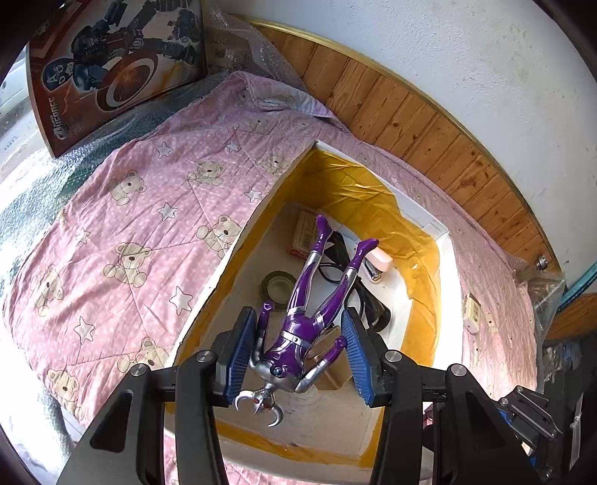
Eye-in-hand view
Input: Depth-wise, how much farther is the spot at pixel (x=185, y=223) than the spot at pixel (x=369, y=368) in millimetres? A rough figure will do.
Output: 193 mm
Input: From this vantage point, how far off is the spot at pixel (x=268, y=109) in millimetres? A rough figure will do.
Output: 473 mm
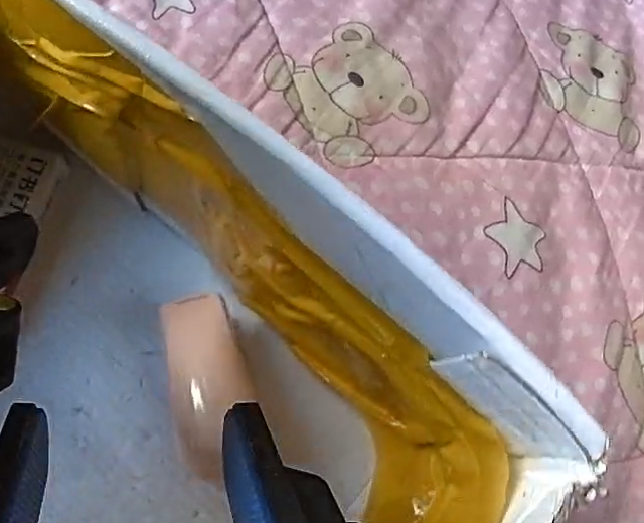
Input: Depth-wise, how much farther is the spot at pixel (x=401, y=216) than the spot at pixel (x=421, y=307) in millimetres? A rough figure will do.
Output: 124 mm
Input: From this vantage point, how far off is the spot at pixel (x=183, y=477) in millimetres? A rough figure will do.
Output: 190 mm
